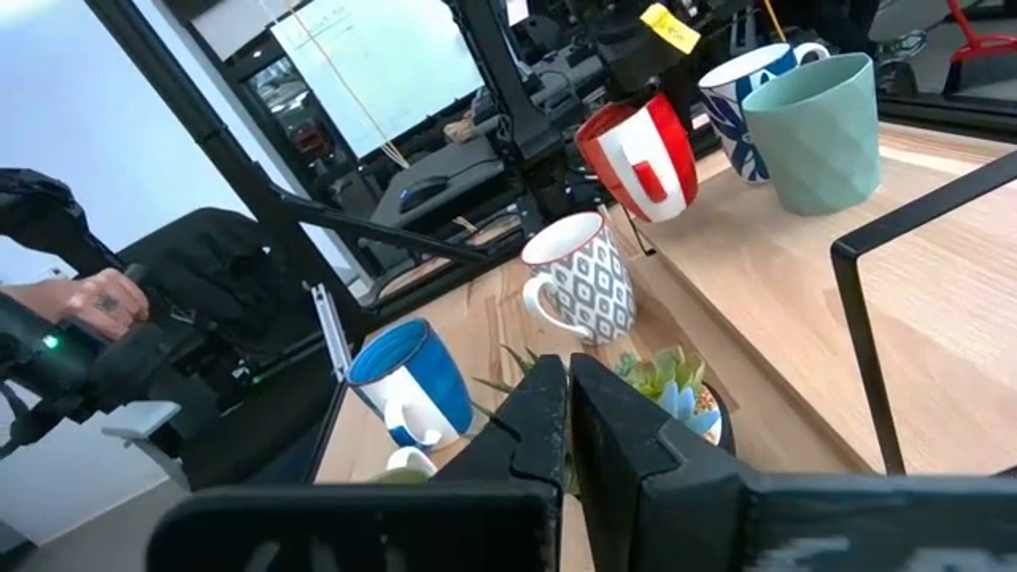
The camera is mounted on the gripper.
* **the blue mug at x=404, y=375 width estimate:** 0.083 m
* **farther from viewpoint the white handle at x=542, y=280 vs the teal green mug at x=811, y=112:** The white handle
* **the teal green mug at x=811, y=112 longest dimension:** 0.123 m
